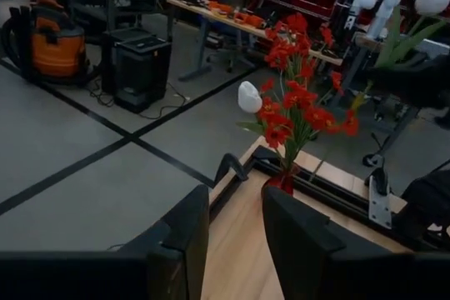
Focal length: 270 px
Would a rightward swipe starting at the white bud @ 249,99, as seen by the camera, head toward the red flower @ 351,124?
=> yes
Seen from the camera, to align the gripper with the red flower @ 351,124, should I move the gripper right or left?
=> right
